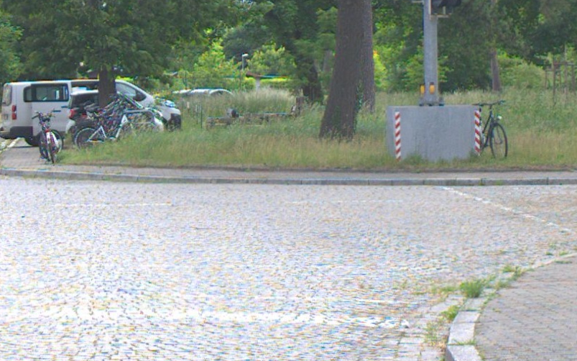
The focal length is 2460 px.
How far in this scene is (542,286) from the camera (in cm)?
1828

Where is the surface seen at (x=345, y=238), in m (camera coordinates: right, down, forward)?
(0.57, 0.57, 24.56)

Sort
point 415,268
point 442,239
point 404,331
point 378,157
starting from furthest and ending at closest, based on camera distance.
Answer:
point 378,157
point 442,239
point 415,268
point 404,331

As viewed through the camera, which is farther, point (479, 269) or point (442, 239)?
point (442, 239)

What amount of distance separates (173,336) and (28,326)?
104cm

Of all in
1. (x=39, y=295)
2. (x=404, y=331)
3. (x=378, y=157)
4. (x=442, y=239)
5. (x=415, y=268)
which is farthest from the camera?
(x=378, y=157)

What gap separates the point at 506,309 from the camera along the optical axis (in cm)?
1625

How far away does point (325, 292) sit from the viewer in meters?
18.5

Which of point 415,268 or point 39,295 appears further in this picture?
point 415,268

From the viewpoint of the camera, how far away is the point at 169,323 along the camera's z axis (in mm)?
16016

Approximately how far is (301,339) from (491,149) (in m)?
26.5

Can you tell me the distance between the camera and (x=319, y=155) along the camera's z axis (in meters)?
43.2

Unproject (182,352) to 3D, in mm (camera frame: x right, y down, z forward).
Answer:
(-619, 995, 14352)

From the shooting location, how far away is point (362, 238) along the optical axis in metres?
24.5

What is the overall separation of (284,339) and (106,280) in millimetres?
4113

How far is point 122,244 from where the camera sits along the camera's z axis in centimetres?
2367

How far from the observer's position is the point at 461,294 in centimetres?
1885

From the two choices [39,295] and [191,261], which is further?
[191,261]

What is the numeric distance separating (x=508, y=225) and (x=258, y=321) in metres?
10.8

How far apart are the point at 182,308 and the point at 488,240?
25.2 feet

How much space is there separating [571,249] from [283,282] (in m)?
4.85

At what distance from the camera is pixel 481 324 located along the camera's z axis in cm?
1546

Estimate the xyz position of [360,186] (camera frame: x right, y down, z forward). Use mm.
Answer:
(1022, 85, 35243)
